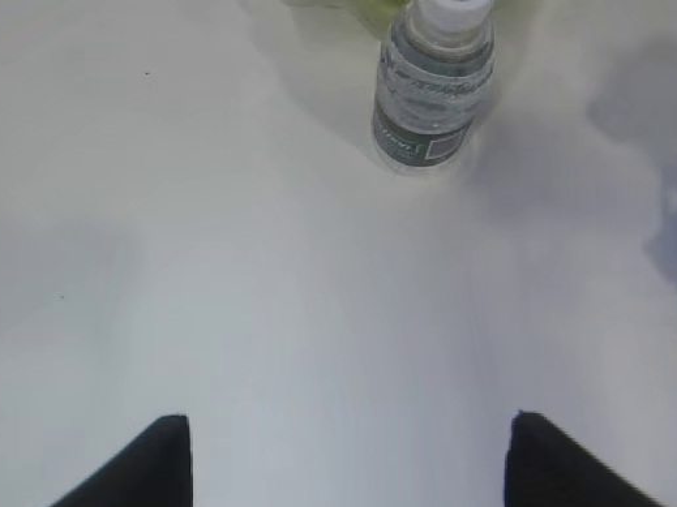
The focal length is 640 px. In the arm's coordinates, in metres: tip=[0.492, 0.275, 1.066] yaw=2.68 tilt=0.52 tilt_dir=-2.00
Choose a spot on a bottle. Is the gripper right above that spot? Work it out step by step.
Bottle: pixel (437, 48)
Going straight down, the gripper lands at: (351, 410)
Gap right in the image ≈ 0.038 m
Gap up in the image ≈ 0.165 m
Image right, in the arm's axes = (cos(yaw), sin(yaw)) = (cos(2.68), sin(2.68)) = (-0.895, 0.445)
Image up, in the arm's axes = (-sin(yaw), cos(yaw)) = (-0.445, -0.895)
Move = gap right × image right + gap up × image up = 0.038 × (-0.895, 0.445) + 0.165 × (-0.445, -0.895) = (-0.107, -0.131) m
New position = tip + move = (0.492, 0.275) + (-0.107, -0.131) = (0.385, 0.144) m
Length of the move = √((-0.107)² + (-0.131)²) = 0.169 m
Lined up (within 0.02 m)? 0.169 ≥ 0.02, so no
